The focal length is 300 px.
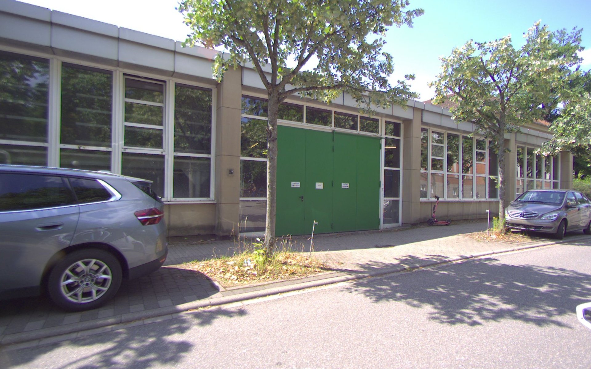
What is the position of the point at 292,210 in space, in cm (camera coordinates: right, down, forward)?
(-15, 75, 980)

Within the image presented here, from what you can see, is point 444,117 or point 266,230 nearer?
point 266,230

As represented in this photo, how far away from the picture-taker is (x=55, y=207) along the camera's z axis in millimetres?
3476

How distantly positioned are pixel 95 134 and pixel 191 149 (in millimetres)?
2237

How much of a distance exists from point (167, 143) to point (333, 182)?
18.1 ft

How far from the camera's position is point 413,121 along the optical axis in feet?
39.5

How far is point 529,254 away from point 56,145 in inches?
430

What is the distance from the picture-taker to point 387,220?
1210 cm

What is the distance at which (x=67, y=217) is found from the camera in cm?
353

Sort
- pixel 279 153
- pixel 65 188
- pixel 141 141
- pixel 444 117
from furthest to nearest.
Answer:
pixel 444 117 > pixel 279 153 > pixel 141 141 > pixel 65 188

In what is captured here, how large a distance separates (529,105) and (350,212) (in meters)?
6.67

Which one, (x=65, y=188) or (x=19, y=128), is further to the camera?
(x=19, y=128)

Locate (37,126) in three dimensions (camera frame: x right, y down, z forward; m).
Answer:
(-5.90, -1.32, 6.87)

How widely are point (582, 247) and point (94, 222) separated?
10888mm

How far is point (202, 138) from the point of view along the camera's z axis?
8.63 meters

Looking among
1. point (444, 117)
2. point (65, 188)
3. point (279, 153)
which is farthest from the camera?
point (444, 117)

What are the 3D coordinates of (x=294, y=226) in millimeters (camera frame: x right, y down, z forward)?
(-110, 1241, 9857)

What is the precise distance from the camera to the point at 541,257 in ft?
22.4

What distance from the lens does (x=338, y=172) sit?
10736 mm

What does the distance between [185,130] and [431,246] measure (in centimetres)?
722

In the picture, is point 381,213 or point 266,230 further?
point 381,213

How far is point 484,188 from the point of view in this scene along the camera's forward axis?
619 inches

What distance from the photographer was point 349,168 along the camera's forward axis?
435 inches
